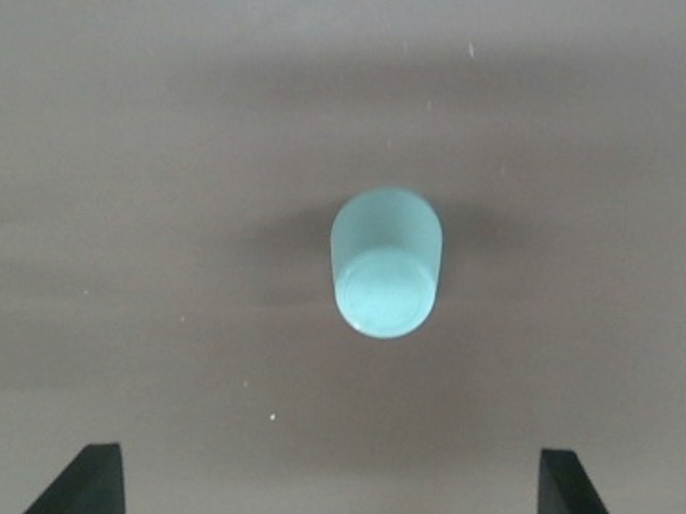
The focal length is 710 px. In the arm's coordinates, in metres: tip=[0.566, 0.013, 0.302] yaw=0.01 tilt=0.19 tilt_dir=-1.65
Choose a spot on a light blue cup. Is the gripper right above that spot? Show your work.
Light blue cup: pixel (386, 232)
Where the gripper would land: (370, 159)
Error right in the image ≈ 0.010 m
Error up in the image ≈ -0.030 m
Image right, in the arm's axes = (cos(yaw), sin(yaw)) = (cos(0.01), sin(0.01)) = (1.000, 0.010)
Image up, in the arm's axes = (-sin(yaw), cos(yaw)) = (-0.010, 1.000)
Move = error right * image right + error up * image up = 0.010 * (1.000, 0.010) + (-0.030) * (-0.010, 1.000) = (0.010, -0.030) m
New position = tip + move = (0.566, 0.013) + (0.010, -0.030) = (0.576, -0.017) m
Distance to move = sqrt(0.010^2 + (-0.030)^2) = 0.032 m
Lined up (within 0.02 m)? 0.032 >= 0.02, so no
